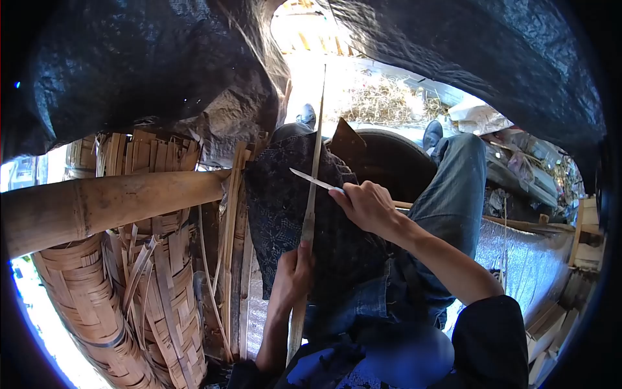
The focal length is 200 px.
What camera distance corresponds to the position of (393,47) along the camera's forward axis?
1.322 feet

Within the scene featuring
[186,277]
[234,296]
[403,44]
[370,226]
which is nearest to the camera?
[370,226]

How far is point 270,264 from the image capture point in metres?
0.375

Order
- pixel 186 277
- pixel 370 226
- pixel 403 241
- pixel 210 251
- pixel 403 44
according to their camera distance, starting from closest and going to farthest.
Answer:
pixel 403 241 < pixel 370 226 < pixel 403 44 < pixel 186 277 < pixel 210 251

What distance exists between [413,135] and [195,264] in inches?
44.78

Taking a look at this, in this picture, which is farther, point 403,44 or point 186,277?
point 186,277

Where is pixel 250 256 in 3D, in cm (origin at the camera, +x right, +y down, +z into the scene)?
(-16.0, 19.7, 51.9)

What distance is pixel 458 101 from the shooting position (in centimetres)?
81.6

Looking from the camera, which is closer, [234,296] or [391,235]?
[391,235]

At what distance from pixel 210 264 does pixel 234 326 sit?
243mm

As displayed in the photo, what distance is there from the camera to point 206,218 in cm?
59.0

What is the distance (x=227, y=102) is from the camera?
565 millimetres

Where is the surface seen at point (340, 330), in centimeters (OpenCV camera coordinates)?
(5.7, 24.9, 27.5)

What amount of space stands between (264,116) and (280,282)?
1.650ft

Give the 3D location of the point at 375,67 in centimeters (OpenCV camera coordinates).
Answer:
(37.5, -65.3, 90.8)

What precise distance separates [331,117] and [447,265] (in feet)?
2.846

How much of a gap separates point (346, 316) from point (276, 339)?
127 mm

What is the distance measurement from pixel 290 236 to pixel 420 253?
23.1 cm

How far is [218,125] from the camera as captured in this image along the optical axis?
68.1cm

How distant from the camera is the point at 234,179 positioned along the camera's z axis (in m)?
0.494

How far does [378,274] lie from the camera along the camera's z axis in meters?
0.324

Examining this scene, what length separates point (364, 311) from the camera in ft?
0.848

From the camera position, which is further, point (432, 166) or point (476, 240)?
point (432, 166)
